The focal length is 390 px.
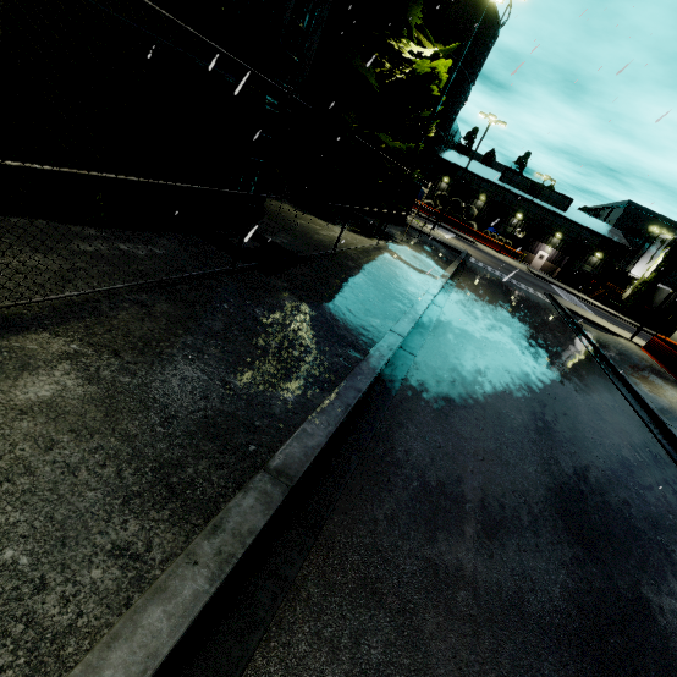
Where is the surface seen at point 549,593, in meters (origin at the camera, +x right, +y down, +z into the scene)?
(2.18, 2.64, 3.95)

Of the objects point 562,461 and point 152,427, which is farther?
point 562,461

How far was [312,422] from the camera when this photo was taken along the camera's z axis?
4.25 metres

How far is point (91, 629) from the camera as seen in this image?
233 cm

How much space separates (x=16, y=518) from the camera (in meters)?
2.59

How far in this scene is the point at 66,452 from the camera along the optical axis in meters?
3.07

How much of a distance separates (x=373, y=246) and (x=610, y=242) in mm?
53849

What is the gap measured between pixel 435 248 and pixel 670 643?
2380cm

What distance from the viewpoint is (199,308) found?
5871mm

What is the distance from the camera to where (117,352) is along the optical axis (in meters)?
4.21

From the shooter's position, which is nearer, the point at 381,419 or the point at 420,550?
the point at 420,550

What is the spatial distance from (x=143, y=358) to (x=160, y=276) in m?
2.18

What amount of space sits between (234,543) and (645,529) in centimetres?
654

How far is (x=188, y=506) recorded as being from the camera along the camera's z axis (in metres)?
3.30

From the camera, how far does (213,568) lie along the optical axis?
2.48m

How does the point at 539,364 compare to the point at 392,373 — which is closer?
the point at 392,373

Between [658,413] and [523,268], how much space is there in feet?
137

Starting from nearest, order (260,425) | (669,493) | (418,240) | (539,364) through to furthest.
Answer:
(260,425) < (669,493) < (539,364) < (418,240)

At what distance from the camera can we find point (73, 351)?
155 inches

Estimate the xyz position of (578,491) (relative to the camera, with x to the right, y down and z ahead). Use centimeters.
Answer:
(377, 242, 607)

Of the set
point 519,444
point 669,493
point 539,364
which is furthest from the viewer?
point 539,364

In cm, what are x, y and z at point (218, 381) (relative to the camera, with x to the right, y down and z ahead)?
(-147, 54, 473)

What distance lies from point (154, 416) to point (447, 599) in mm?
3210
